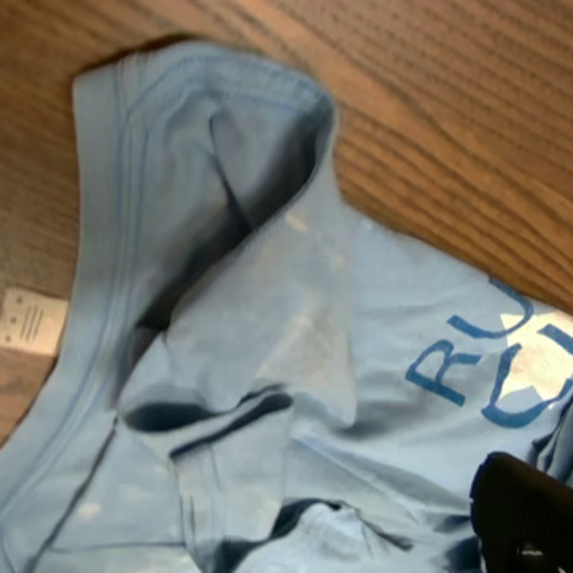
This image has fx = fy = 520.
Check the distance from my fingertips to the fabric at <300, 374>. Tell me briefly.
roughly 11.3 cm
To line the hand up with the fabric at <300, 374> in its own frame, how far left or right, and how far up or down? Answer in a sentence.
It's 2.7 cm right and 4.9 cm down in the gripper's frame.
